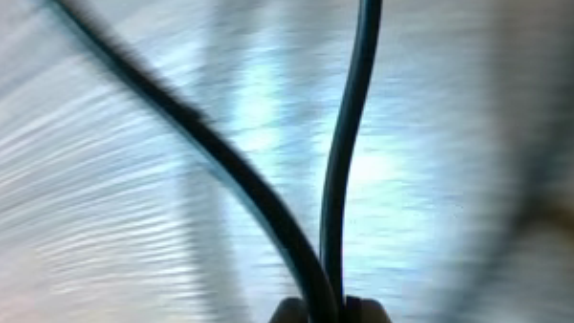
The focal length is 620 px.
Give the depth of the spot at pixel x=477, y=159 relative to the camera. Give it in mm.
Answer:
About 108 mm from the camera.
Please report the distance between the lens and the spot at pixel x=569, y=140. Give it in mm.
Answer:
The spot at pixel x=569, y=140 sits about 97 mm away.
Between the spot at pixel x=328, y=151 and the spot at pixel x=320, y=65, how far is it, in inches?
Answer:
Approximately 0.7 in.
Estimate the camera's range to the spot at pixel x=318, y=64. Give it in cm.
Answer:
The depth is 12.9 cm.
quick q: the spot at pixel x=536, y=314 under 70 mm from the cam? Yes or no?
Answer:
no
